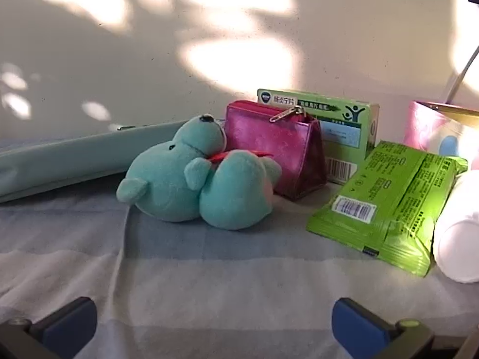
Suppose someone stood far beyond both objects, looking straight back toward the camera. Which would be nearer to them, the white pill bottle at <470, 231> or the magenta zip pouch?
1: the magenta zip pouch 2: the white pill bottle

1

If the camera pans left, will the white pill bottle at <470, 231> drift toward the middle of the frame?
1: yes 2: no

2

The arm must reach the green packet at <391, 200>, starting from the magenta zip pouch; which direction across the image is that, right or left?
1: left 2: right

2

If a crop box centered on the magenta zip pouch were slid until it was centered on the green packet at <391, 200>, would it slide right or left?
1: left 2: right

2

